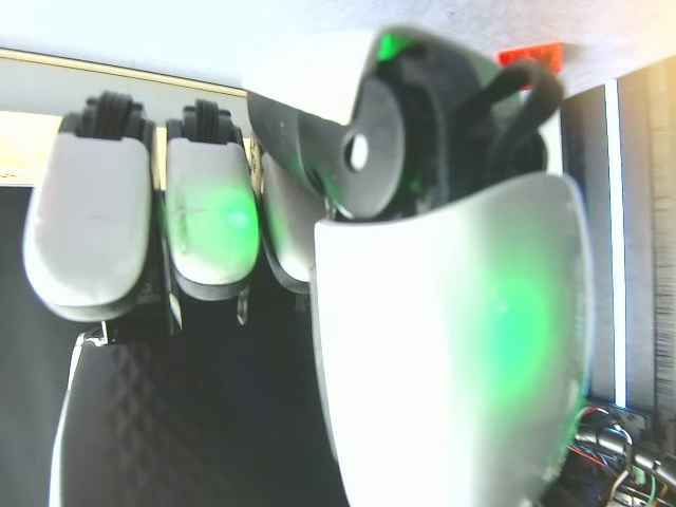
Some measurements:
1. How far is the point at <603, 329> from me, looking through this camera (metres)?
0.437 m
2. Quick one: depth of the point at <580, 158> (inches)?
17.7 in
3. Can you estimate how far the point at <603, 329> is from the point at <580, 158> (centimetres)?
23.3 cm
